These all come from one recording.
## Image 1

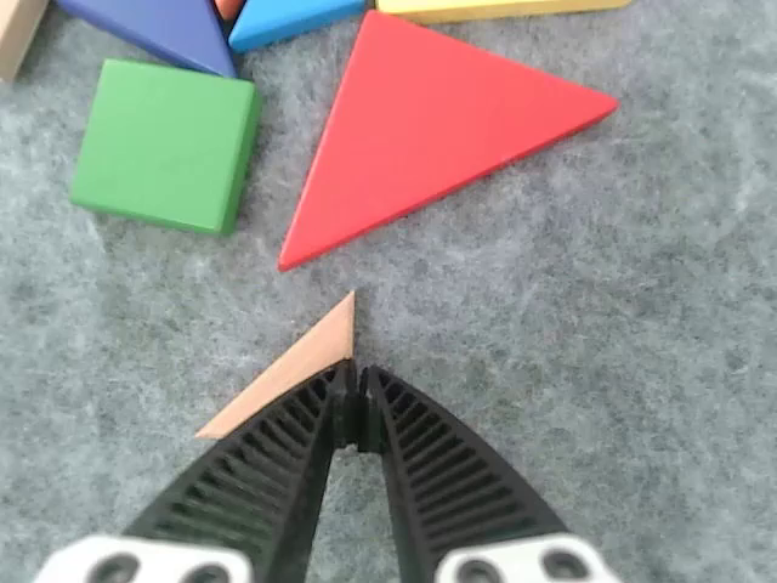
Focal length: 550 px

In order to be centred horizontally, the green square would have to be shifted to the right.
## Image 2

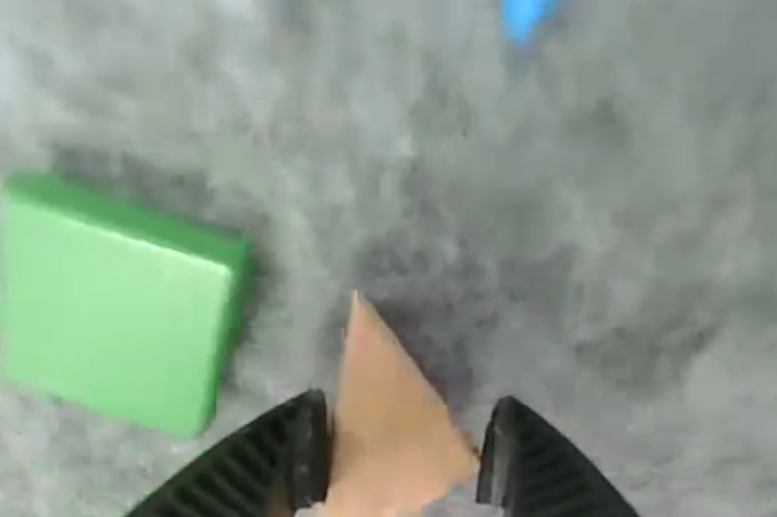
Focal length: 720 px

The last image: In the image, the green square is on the left.
